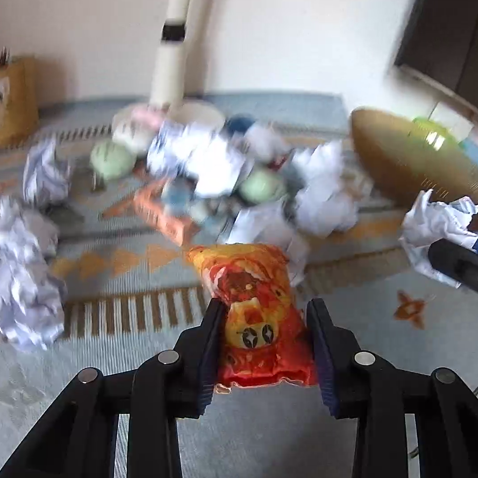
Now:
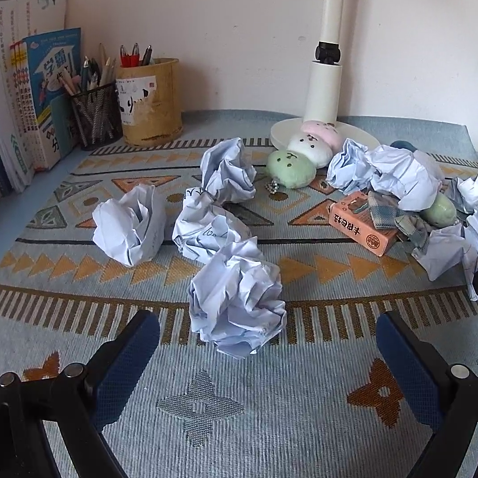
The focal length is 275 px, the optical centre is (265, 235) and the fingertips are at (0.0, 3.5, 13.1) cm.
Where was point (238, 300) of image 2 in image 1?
[15, 303]
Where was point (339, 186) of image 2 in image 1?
[155, 173]
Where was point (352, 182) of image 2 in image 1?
[167, 169]
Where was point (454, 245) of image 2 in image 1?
[258, 227]
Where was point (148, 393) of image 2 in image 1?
out of view
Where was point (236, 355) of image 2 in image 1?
[36, 350]
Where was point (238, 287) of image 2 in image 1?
[10, 291]
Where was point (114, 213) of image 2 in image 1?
out of view
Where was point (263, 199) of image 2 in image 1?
[84, 194]
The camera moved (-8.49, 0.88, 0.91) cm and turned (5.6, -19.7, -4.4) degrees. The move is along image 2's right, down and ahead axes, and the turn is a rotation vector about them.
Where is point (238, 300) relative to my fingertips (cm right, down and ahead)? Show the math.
Match in image 1: (15, 303)
Lens distortion: too large to triangulate
Depth: about 12.5 cm
Right of the camera = (x - centre x) * depth / focal length = (238 - 265) * 12.5 / 275 = -1.2 cm
Down from the camera = (y - centre y) * depth / focal length = (300 - 235) * 12.5 / 275 = 3.0 cm
From the fingertips = (right, down, depth) - fingertips = (-1.2, 3.0, 12.5) - (0.0, 3.5, 13.1) = (-1.2, -0.5, -0.6) cm
Is that point where the fingertips would close? yes
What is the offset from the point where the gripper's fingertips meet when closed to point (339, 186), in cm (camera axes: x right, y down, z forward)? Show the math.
Match in image 1: (155, 173)
Lens distortion: too large to triangulate
Depth: about 26.2 cm
Right of the camera: about 7.4 cm
Down from the camera: about -4.9 cm
From the fingertips = (right, down, depth) - fingertips = (7.4, -4.9, 26.2) - (0.0, 3.5, 13.1) = (7.4, -8.4, 13.1) cm
Is that point where the fingertips would close? no
